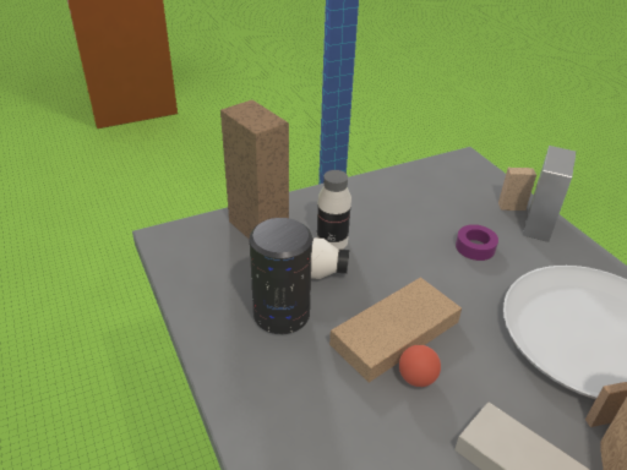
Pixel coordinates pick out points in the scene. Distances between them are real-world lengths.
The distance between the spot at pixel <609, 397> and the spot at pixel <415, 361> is 7.1 inches.
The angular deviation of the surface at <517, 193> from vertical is 0 deg.
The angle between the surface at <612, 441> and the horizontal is 90 deg.
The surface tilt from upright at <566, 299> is 90 deg.
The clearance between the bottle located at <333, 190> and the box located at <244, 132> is 1.5 inches.
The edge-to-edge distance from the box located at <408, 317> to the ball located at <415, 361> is 0.2 inches.
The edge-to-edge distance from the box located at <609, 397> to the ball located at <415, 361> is 5.8 inches.
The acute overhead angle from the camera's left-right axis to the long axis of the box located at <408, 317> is 38 deg.
